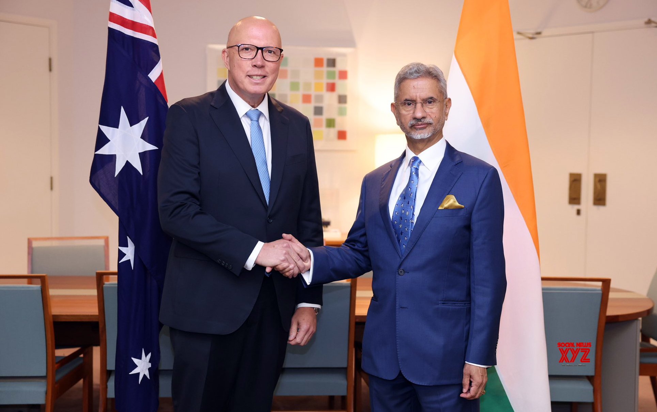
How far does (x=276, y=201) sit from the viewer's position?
1844mm

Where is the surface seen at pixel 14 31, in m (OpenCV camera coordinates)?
(-2.60, -1.45, 4.61)

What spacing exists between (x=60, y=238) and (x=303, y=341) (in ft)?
7.74

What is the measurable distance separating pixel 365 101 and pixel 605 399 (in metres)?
3.36

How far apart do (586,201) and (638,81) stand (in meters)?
1.07

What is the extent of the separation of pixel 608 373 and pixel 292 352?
59.9 inches

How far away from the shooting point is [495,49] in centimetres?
216

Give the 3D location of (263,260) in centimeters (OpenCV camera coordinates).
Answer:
(-20, 17, 174)

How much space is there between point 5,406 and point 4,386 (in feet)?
1.95

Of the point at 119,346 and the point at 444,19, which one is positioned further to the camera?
the point at 444,19

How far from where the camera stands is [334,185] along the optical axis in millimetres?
5277

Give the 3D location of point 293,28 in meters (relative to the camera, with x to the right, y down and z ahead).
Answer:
(-0.32, -1.63, 5.12)

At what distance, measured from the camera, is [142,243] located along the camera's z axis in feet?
7.11

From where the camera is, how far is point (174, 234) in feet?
5.75

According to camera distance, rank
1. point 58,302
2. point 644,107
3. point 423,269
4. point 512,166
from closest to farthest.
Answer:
point 423,269
point 512,166
point 58,302
point 644,107

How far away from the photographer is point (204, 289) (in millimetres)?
1786

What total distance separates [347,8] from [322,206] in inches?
72.8

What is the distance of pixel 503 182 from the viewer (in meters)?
2.13

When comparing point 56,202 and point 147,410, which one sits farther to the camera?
point 56,202

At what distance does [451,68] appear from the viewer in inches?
88.9

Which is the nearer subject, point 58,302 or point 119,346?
point 119,346

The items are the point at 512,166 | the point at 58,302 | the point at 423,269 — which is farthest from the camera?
the point at 58,302

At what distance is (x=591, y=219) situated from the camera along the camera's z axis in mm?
4852
